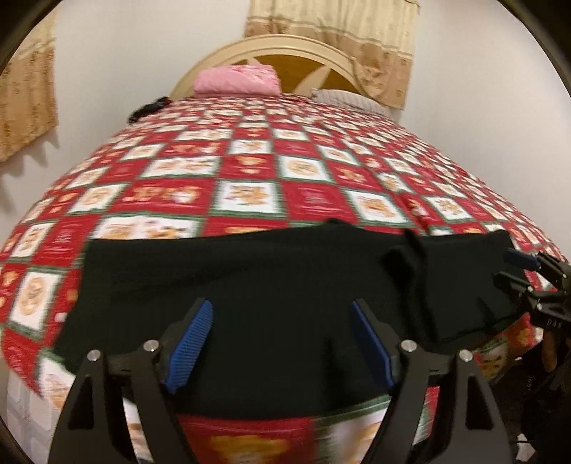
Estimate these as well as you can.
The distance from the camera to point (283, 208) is 0.25 metres.
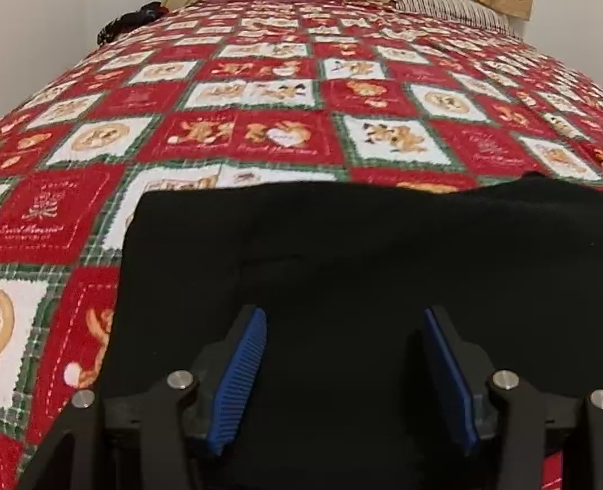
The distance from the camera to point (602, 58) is 1.29 metres.
